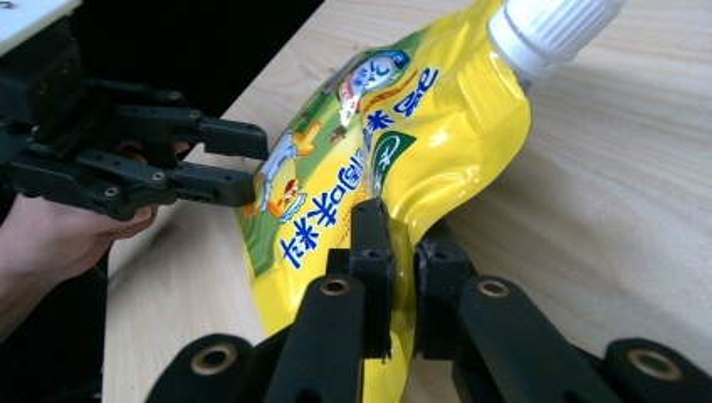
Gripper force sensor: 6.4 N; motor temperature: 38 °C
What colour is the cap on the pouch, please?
White
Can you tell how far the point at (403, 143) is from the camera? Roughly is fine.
10 centimetres
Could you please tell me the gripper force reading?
The gripper force reading is 6.4 N.
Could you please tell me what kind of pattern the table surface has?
The table surface has a light wood-grain pattern.
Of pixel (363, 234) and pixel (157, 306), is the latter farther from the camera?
yes
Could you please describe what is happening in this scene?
A black gripper in the foreground is pinching a shiny printed pouch with a screw cap above a pale wooden surface. A second black gripper reaches in from the left near the pouch, and part of a person's hand and arm can be seen beneath it.
